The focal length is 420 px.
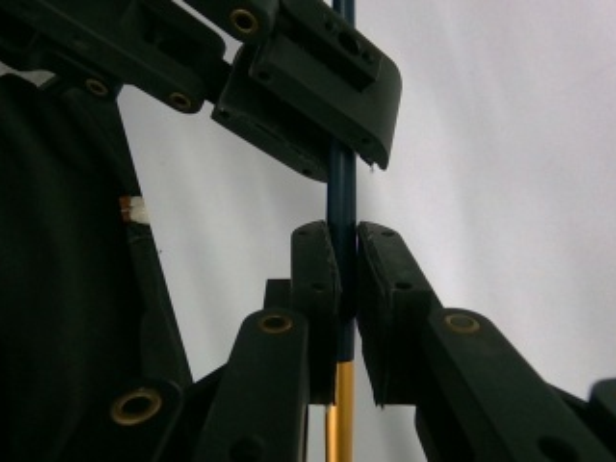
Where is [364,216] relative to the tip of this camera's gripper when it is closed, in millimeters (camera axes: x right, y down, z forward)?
(16, -13, 68)

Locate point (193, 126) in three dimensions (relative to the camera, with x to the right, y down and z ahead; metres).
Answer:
(-0.055, -0.050, 0.199)

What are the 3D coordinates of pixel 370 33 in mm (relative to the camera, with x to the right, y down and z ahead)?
(27, -84, 178)

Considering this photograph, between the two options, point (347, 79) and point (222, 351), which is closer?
point (347, 79)

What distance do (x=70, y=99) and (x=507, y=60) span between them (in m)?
0.259

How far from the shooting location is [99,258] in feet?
0.830

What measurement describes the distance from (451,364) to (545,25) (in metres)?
0.157

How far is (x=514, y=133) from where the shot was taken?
16.5 cm

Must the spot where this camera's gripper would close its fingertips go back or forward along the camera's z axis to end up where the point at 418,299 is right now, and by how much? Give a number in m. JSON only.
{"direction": "back", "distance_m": 0.039}

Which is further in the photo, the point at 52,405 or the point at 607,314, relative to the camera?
the point at 52,405

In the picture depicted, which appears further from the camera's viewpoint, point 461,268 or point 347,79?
point 461,268

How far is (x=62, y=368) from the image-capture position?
23.6cm

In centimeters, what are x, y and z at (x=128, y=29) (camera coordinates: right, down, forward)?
(-3.9, -4.3, 8.9)

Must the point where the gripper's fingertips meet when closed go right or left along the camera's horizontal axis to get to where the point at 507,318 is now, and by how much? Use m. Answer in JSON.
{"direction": "right", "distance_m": 0.071}

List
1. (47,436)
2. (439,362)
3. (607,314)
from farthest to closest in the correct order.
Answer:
(47,436)
(607,314)
(439,362)

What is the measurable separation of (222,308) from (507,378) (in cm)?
15.8

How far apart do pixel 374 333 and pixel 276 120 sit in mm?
55

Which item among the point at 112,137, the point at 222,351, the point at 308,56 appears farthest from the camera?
the point at 112,137

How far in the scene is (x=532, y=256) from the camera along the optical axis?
0.539 ft

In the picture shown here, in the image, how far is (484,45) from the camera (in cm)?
16.7

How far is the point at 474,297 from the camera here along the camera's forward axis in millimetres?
170

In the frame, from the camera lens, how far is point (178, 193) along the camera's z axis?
0.663ft

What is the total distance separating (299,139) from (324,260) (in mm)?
38

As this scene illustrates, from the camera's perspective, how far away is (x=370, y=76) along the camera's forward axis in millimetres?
92

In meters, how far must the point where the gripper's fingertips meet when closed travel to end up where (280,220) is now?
0.081

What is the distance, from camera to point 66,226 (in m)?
0.247

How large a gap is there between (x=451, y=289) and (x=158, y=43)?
0.138 metres
